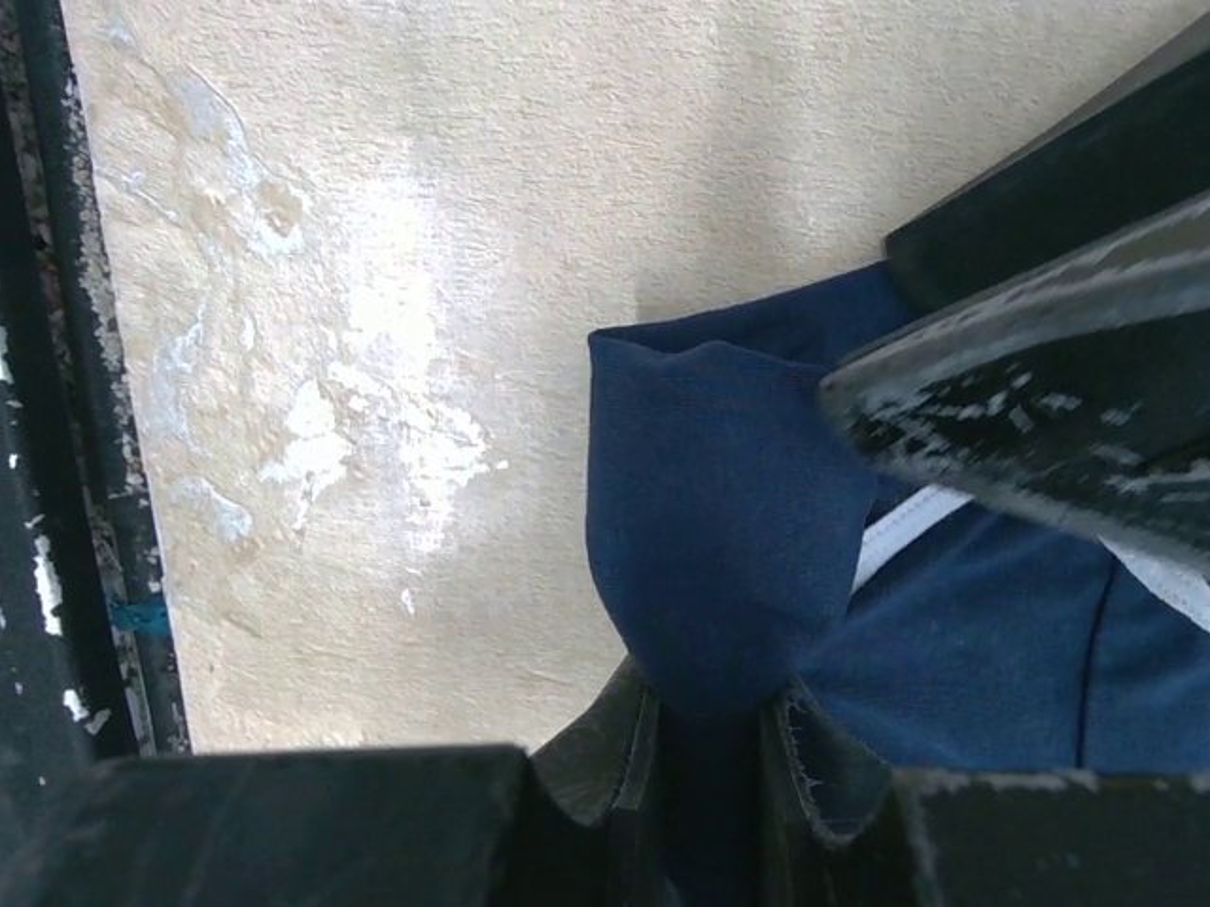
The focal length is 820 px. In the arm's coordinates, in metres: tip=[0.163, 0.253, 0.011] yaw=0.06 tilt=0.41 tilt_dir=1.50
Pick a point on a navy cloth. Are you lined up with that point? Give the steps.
Navy cloth: at (1002, 660)
Where the gripper would land: (710, 642)
Gap right in the image ≈ 0.055 m
Gap up in the image ≈ -0.003 m
Image right, in the arm's axes = (cos(yaw), sin(yaw)) = (cos(0.06), sin(0.06)) = (0.998, 0.060)
Image up, in the arm's axes = (-sin(yaw), cos(yaw)) = (-0.060, 0.998)
Move = gap right × image right + gap up × image up = 0.055 × (0.998, 0.060) + (-0.003) × (-0.060, 0.998) = (0.055, 0.000) m
Target = tip + move = (0.163, 0.253) + (0.055, 0.000) = (0.218, 0.253) m
Length of the move = √(0.055² + 0.000²) = 0.055 m
Lined up (within 0.02 m)? 0.055 ≥ 0.02, so no
